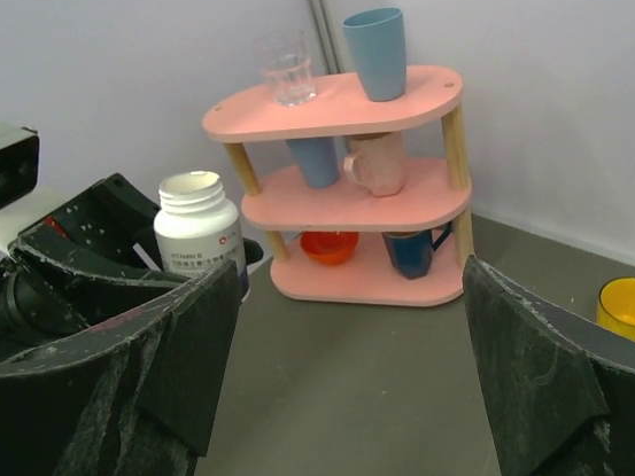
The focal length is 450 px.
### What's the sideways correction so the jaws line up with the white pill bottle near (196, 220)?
92mm to the left.

